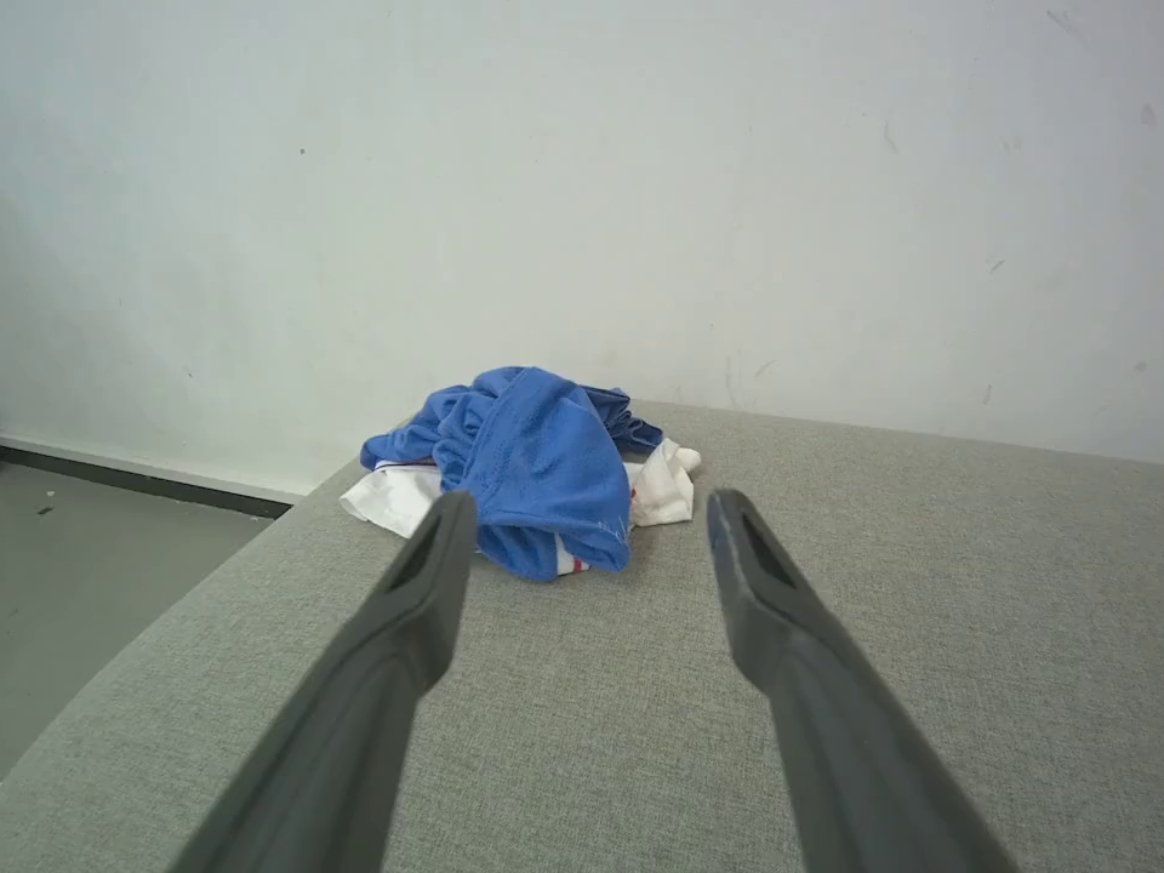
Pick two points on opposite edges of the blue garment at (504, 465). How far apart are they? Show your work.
Physical size ≈ 10.7 cm
Edge pixels: (482, 550), (532, 367)
Size in the image = √((532 - 482)² + (550 - 367)²) = 190 px
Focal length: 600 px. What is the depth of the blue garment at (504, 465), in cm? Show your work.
Distance = focal length · physical size / size in the image = 600 · 10.7 / 190 = 33.8 cm
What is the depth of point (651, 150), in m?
0.602
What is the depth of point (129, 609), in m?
0.858
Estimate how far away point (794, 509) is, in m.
0.380
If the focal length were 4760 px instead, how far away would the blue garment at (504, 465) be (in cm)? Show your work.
Distance = focal length · physical size / size in the image = 4760 · 10.7 / 190 = 268.1 cm
